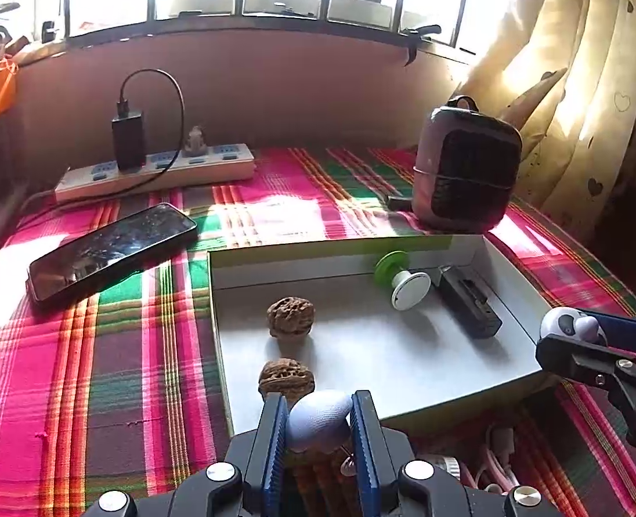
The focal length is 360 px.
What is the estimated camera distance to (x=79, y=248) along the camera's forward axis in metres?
0.273

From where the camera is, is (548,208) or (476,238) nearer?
(476,238)

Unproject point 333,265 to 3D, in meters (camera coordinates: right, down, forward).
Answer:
(0.012, 0.005, 0.275)

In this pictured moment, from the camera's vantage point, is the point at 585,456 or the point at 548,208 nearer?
the point at 585,456

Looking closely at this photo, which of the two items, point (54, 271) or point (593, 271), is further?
point (593, 271)

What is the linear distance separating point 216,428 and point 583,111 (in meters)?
0.929

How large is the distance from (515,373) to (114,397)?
26.7 cm

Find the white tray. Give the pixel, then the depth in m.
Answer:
[432, 382], 0.208 m

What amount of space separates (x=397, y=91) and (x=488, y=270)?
0.437 metres

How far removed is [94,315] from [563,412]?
1.145 ft

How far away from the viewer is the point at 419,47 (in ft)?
1.868

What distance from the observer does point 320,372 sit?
206 mm

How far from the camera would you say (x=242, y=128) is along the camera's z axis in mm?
552

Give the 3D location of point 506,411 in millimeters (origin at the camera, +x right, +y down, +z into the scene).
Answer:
(124, 95, 193)

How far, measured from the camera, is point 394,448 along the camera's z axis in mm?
80

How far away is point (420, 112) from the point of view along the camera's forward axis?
631 mm

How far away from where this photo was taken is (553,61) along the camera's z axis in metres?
0.498

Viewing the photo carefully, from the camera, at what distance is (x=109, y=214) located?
1.143ft
